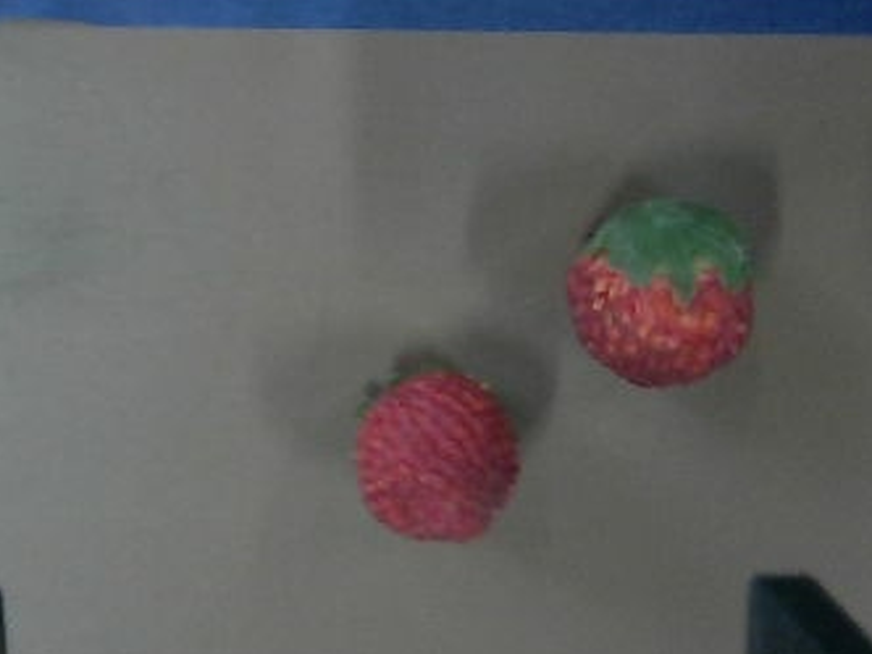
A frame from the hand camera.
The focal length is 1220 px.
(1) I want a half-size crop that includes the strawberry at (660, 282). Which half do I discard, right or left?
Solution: left
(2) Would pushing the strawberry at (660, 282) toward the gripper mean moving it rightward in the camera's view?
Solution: no
